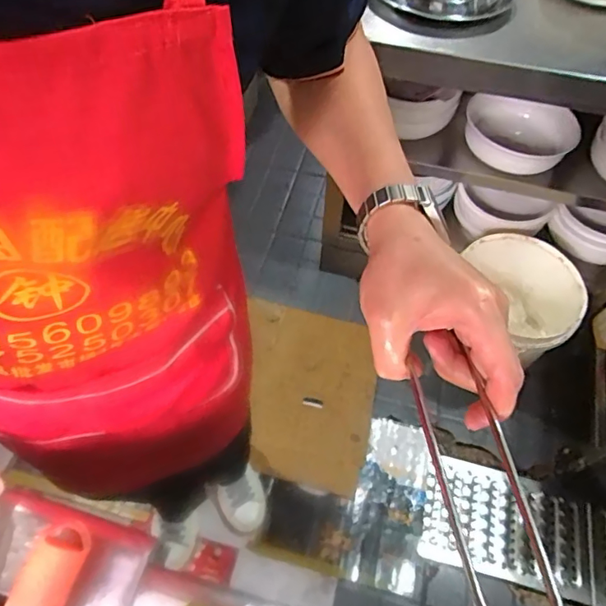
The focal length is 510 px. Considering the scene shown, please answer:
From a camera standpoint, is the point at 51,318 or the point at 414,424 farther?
the point at 414,424

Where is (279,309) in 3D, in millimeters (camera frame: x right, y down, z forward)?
(-73, 19, 1606)

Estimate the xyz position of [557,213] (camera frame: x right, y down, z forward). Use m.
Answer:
(0.680, -0.241, 1.367)

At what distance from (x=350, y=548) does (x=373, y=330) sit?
3.577 feet

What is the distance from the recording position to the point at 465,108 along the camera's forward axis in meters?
1.204

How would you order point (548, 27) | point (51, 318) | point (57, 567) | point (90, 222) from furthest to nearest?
1. point (548, 27)
2. point (57, 567)
3. point (51, 318)
4. point (90, 222)

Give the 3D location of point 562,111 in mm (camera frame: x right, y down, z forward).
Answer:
(635, -470, 1242)

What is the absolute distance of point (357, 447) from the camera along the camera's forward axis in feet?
4.469

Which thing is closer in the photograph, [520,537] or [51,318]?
[51,318]

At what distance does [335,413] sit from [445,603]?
492mm

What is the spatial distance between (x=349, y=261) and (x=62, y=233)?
4.304 ft

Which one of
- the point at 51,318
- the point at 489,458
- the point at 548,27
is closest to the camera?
the point at 51,318

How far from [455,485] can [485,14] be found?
109.2 cm

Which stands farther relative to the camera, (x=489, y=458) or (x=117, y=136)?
(x=489, y=458)

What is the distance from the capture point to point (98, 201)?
0.843ft

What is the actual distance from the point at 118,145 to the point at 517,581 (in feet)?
4.382

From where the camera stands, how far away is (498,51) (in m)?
0.970

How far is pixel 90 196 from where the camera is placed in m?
0.251

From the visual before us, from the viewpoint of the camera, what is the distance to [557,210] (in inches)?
53.21

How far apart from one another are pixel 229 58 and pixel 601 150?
3.974 feet

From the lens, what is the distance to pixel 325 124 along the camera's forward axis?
1.287 feet

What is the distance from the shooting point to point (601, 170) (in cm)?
120.3

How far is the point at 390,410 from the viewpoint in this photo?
1.409 meters
